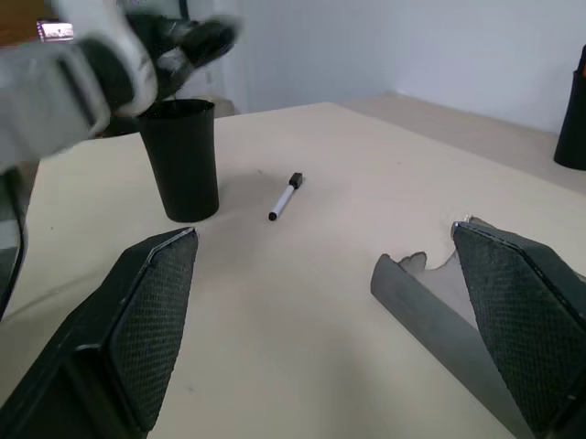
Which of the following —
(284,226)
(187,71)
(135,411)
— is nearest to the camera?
(135,411)

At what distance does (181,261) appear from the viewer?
8.8 centimetres

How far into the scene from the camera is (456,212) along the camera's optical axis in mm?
396

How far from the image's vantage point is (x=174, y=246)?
0.084 metres

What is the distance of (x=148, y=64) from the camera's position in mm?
242

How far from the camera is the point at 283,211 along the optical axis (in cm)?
40.3

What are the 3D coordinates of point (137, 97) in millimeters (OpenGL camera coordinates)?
(-103, 83, -245)

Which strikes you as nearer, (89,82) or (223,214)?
(89,82)

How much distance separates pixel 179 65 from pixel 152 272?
0.237 m

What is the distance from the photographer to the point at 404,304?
252 mm

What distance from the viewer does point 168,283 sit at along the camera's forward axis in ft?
0.259

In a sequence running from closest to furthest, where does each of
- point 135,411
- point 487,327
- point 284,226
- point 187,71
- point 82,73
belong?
1. point 135,411
2. point 487,327
3. point 82,73
4. point 187,71
5. point 284,226

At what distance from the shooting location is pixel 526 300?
0.069 m

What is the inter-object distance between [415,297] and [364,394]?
71 millimetres

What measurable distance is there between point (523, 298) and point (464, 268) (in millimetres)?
26

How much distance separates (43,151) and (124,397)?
199mm

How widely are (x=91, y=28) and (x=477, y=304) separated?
0.845 ft

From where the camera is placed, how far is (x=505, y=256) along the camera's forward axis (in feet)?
0.251

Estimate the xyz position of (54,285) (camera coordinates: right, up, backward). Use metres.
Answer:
(-0.196, -0.056, -0.300)

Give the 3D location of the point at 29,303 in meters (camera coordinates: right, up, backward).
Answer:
(-0.205, -0.067, -0.283)

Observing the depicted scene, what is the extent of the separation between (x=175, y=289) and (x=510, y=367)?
74mm

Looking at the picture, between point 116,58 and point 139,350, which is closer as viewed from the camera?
point 139,350
